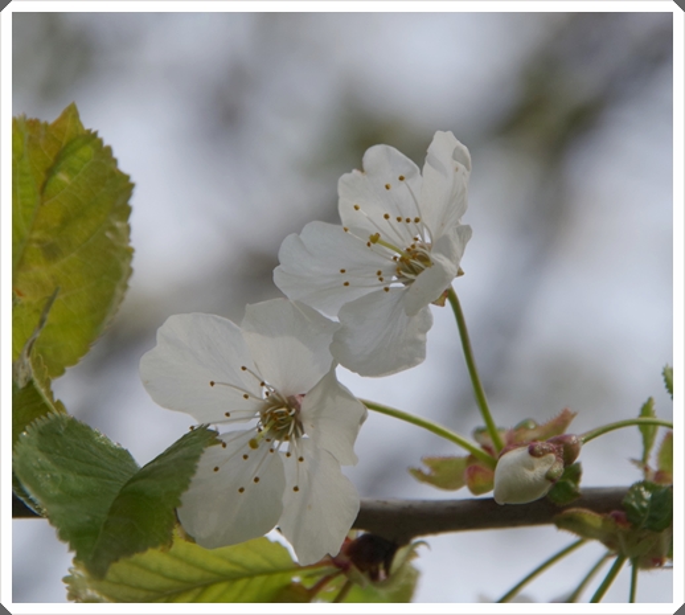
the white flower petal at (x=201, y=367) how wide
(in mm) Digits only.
12
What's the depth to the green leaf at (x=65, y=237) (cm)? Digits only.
13.5
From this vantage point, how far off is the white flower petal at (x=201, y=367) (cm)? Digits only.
13.5
